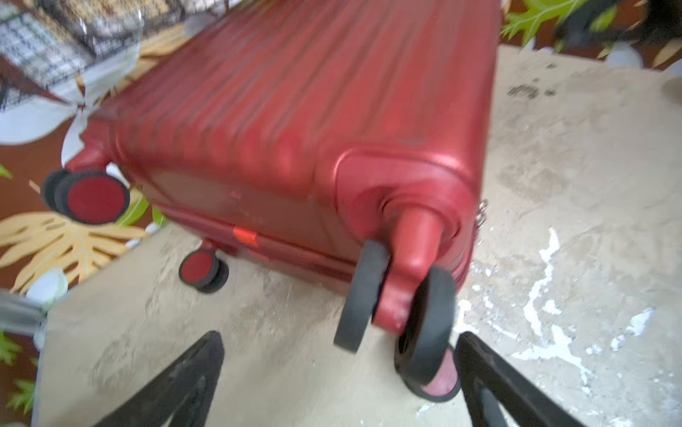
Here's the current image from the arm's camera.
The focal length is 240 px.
Seen from the camera, the black-and-red double wheel @ (x=424, y=321) lies at a depth of ten centimetres.
Seen from the camera, the spot at (x=363, y=147) lies at a depth of thirteen centimetres.
Seen from the camera, the spot at (x=142, y=372) lies at a depth of thirty-four centimetres.
